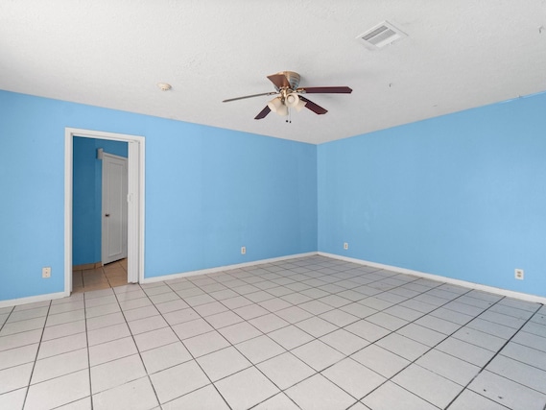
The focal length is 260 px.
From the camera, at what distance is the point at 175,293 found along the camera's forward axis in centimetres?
347

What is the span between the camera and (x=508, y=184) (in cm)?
346

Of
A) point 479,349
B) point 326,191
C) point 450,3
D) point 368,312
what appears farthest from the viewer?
point 326,191

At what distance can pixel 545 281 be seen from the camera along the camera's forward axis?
10.4ft

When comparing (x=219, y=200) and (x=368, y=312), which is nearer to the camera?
(x=368, y=312)

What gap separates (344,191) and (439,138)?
1.94 m

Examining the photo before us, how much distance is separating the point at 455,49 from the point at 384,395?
2787 mm

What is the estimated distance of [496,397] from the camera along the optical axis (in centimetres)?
166

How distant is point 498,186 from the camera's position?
139 inches

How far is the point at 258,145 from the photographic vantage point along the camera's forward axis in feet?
16.6

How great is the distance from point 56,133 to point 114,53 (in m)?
1.73

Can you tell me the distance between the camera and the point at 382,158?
4.81 m

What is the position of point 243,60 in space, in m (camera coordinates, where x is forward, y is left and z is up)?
(2.41, 0.28, 1.36)

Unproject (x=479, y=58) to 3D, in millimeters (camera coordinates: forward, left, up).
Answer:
(2420, -1901, 1357)

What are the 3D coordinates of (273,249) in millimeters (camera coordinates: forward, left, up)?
(5314, -11, -907)

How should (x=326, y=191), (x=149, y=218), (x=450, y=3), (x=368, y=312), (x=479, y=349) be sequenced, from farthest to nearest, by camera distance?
(x=326, y=191) > (x=149, y=218) > (x=368, y=312) > (x=479, y=349) > (x=450, y=3)

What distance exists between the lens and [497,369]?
1.94m

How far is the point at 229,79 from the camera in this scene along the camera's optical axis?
9.12 ft

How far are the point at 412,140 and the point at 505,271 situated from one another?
229 cm

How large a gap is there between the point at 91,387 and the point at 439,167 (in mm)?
4833

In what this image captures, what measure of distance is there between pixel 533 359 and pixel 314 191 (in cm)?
433

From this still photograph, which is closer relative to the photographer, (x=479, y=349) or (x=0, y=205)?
(x=479, y=349)

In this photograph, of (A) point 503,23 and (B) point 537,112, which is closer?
(A) point 503,23
